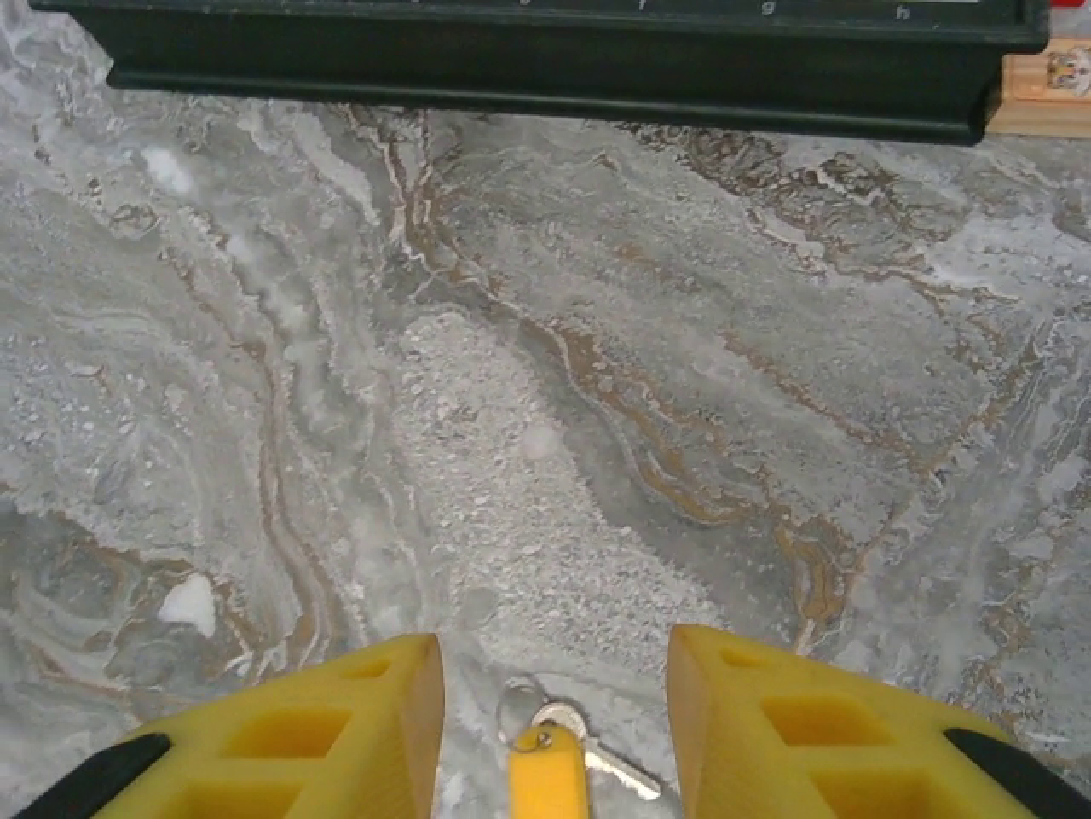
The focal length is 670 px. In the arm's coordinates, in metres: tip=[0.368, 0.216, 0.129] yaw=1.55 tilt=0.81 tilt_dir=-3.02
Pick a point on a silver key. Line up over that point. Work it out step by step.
Silver key: at (563, 715)
Where the gripper would land: (611, 661)
Offset right in the picture ≈ -0.015 m
Offset up in the picture ≈ -0.014 m
Picture right, in the arm's axes = (cos(yaw), sin(yaw)) = (cos(1.55), sin(1.55)) = (0.021, 1.000)
Picture up, in the arm's axes = (-sin(yaw), cos(yaw)) = (-1.000, 0.021)
Move = offset right · picture right + offset up · picture up = -0.015 · (0.021, 1.000) + (-0.014) · (-1.000, 0.021) = (0.014, -0.015) m
Target = tip + move = (0.368, 0.216) + (0.014, -0.015) = (0.382, 0.201) m
Length of the move = √(0.014² + (-0.015)²) = 0.021 m
Lined up before moving (within 0.02 m)? 0.021 ≥ 0.02, so no
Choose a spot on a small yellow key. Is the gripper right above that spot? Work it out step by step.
Small yellow key: at (548, 775)
Where the gripper would land: (611, 661)
Offset right in the picture ≈ -0.019 m
Offset up in the picture ≈ -0.029 m
Picture right, in the arm's axes = (cos(yaw), sin(yaw)) = (cos(1.55), sin(1.55)) = (0.021, 1.000)
Picture up, in the arm's axes = (-sin(yaw), cos(yaw)) = (-1.000, 0.021)
Move = offset right · picture right + offset up · picture up = -0.019 · (0.021, 1.000) + (-0.029) · (-1.000, 0.021) = (0.029, -0.020) m
Target = tip + move = (0.368, 0.216) + (0.029, -0.020) = (0.397, 0.196) m
Length of the move = √(0.029² + (-0.020)²) = 0.035 m
Lined up (within 0.02 m)? 0.035 ≥ 0.02, so no
